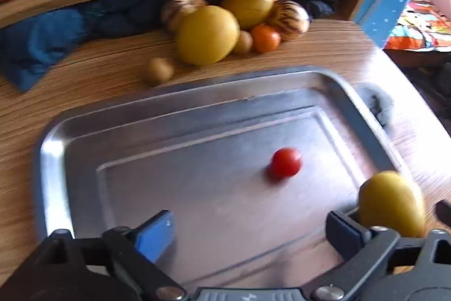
Placing ten identical items end to end, which would make the shorter row: ten of the orange at (266,38) or the large yellow citrus at (207,33)?
The orange
Suppose a robot labels objects in order along a horizontal pass, and the red cherry tomato at (287,161) gets a later label than the large yellow citrus at (207,33). Did it start at the right or left?
Left
From the camera's perspective, is 'to the right of the red cherry tomato at (287,161)' a wrong description of where the large yellow citrus at (207,33) is?
Yes
Which word should not go in the gap of 'in real life, the red cherry tomato at (287,161) is ___ than the large yellow citrus at (207,33)', smaller or bigger?
Bigger
Suppose the image is rotated 180 degrees. Which of the smaller yellow fruit at (244,43) or the red cherry tomato at (287,161) would end up nearer the bottom edge?
The smaller yellow fruit
